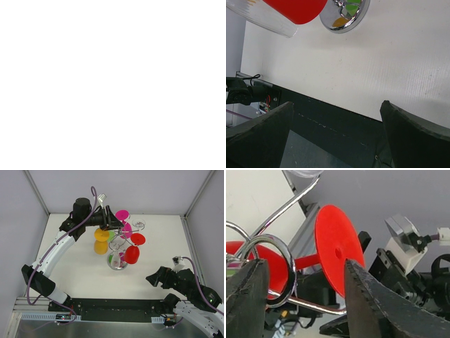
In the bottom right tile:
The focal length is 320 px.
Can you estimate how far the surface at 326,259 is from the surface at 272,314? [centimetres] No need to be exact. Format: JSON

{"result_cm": 47}

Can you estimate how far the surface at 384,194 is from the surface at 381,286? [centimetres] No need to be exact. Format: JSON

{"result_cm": 70}

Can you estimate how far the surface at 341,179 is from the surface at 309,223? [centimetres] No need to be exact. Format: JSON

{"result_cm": 15}

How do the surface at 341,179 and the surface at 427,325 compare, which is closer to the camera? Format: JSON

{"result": "surface at 427,325"}

